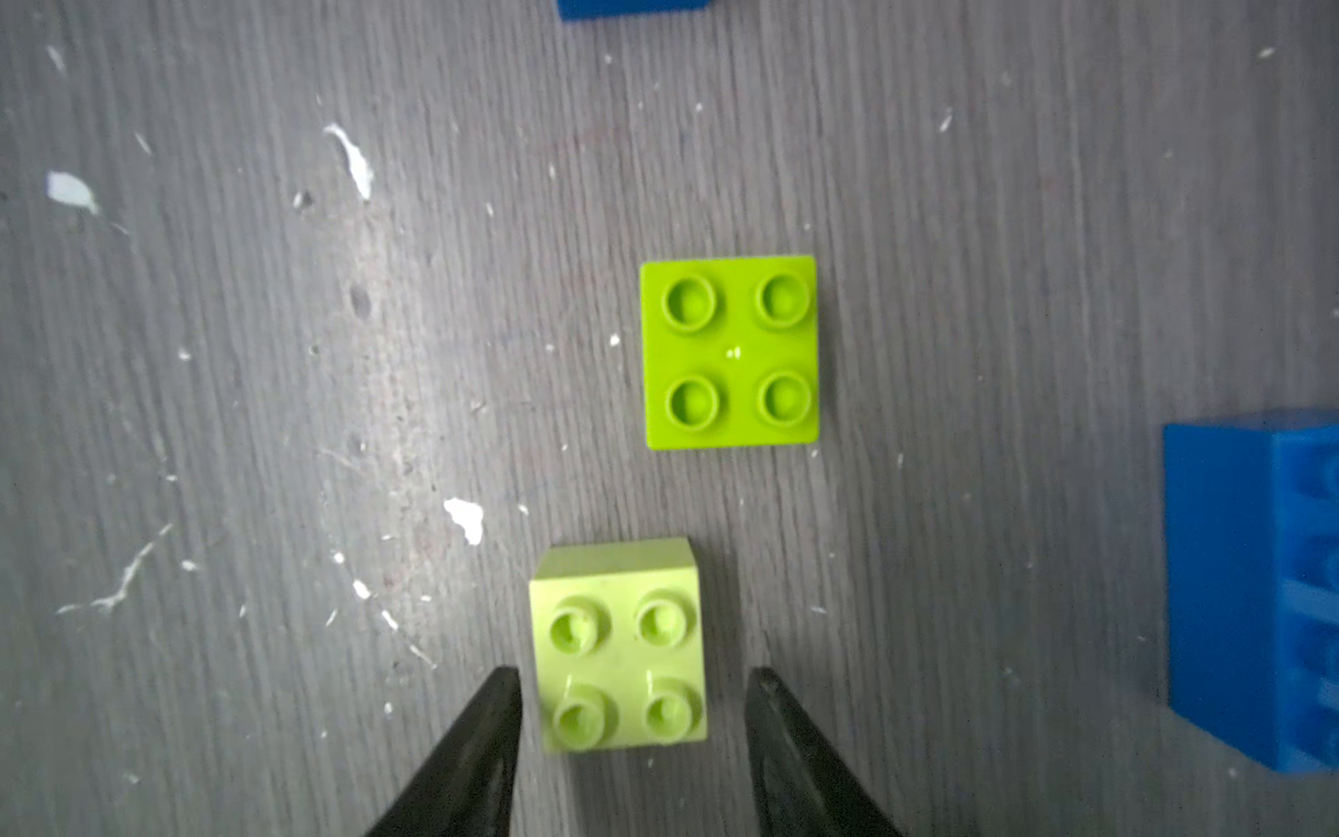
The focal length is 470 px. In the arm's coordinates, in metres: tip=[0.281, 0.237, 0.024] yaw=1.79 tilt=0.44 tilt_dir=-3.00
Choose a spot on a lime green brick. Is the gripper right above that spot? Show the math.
Lime green brick: pixel (727, 351)
Where the gripper would land: (651, 689)
Offset right in the image ≈ 0.013 m
Offset up in the image ≈ 0.063 m
Image right, in the arm's axes = (cos(yaw), sin(yaw)) = (cos(1.79), sin(1.79)) = (-0.217, 0.976)
Image up, in the arm's axes = (-sin(yaw), cos(yaw)) = (-0.976, -0.217)
Move = offset right * image right + offset up * image up = 0.013 * (-0.217, 0.976) + 0.063 * (-0.976, -0.217) = (-0.064, -0.001) m
Target = tip + move = (0.281, 0.237) + (-0.064, -0.001) = (0.217, 0.236) m
Length of the move = sqrt((-0.064)^2 + (-0.001)^2) = 0.064 m
Lined up (within 0.02 m)? 0.064 >= 0.02, so no
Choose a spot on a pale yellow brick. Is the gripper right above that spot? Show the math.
Pale yellow brick: pixel (619, 646)
Where the gripper would land: (651, 689)
Offset right in the image ≈ -0.006 m
Offset up in the image ≈ 0.013 m
Image right, in the arm's axes = (cos(yaw), sin(yaw)) = (cos(1.79), sin(1.79)) = (-0.217, 0.976)
Image up, in the arm's axes = (-sin(yaw), cos(yaw)) = (-0.976, -0.217)
Move = offset right * image right + offset up * image up = -0.006 * (-0.217, 0.976) + 0.013 * (-0.976, -0.217) = (-0.011, -0.009) m
Target = tip + move = (0.281, 0.237) + (-0.011, -0.009) = (0.270, 0.228) m
Length of the move = sqrt((-0.011)^2 + (-0.009)^2) = 0.014 m
Lined up (within 0.02 m)? 0.014 < 0.02, so yes
